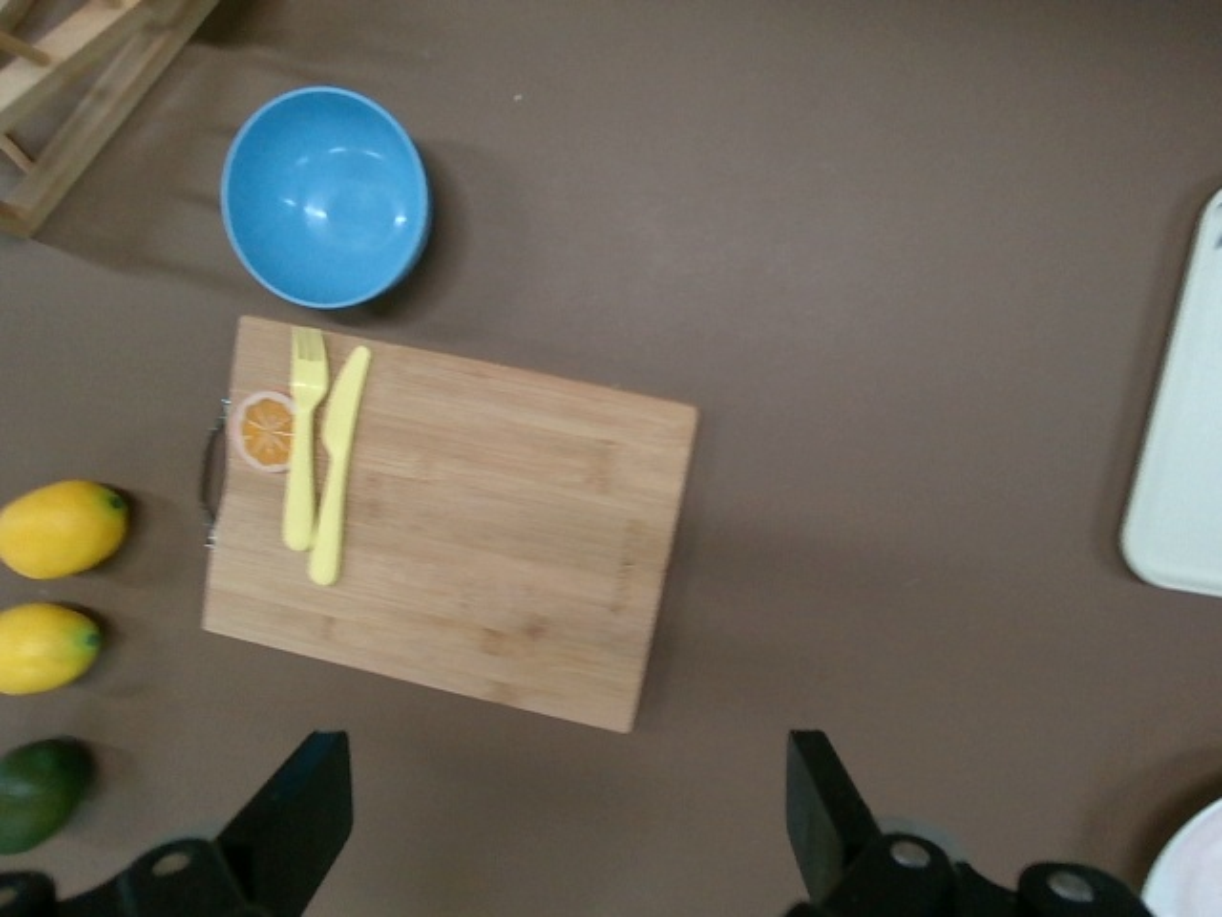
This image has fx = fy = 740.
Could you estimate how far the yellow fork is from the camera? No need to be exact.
About 523 millimeters.
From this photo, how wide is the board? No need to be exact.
About 330 millimeters.
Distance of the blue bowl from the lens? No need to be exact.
About 508 millimeters.
